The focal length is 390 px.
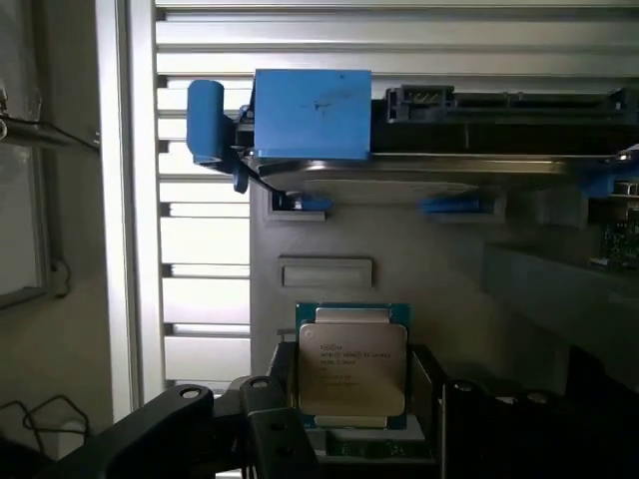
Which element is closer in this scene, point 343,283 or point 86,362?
point 343,283

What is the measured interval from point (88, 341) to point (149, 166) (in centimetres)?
109.3

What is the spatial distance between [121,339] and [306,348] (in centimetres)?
17.2

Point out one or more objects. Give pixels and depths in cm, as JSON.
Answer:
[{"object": "cpu", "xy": [351, 364], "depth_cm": 14.5}]

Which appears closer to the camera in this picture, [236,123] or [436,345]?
[236,123]

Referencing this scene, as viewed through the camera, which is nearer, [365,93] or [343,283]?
[365,93]

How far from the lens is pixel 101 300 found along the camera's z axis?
1.113 m

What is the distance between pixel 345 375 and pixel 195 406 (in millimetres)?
64

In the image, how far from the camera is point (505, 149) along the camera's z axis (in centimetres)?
9.2

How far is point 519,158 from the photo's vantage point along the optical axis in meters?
0.094

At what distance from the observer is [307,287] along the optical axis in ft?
0.779

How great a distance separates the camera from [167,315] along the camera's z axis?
0.260m

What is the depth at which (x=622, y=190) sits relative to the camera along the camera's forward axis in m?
0.190

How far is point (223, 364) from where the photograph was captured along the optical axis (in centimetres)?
26.2

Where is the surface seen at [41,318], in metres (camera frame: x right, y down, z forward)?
(-0.806, 0.217, 1.130)

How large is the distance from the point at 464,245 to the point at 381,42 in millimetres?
135

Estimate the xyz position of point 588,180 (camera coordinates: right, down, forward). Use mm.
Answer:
(79, -19, 114)

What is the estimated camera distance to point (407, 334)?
0.146 m
